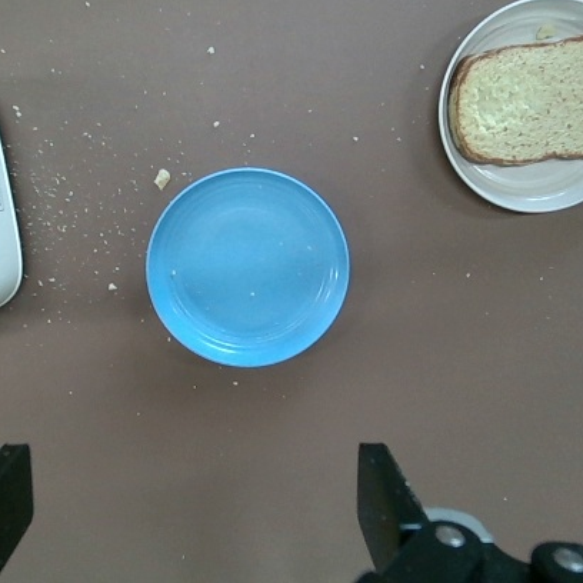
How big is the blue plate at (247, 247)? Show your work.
Actual span ≈ 19.7 cm
Edge pixels: (146, 267), (347, 267)
Apparent span = 347 - 146 = 201 px
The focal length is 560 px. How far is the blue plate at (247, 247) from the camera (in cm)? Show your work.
Distance = focal length * actual span / apparent span = 560 * 19.7 / 201 = 54.9 cm
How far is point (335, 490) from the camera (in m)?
0.603
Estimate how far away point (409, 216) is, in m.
0.554
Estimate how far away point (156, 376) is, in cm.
58.3
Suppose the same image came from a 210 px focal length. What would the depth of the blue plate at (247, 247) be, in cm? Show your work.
Distance = focal length * actual span / apparent span = 210 * 19.7 / 201 = 20.6 cm
